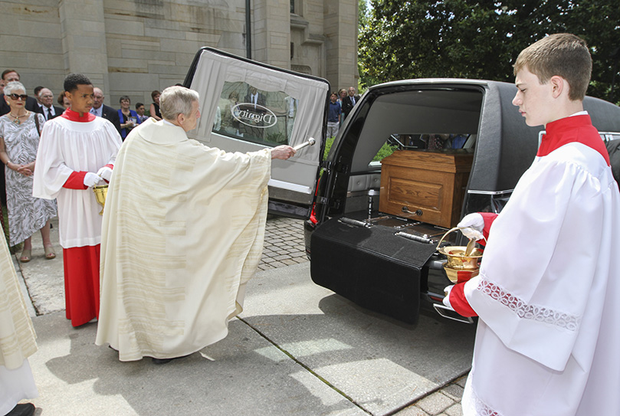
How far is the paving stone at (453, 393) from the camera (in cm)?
293.8
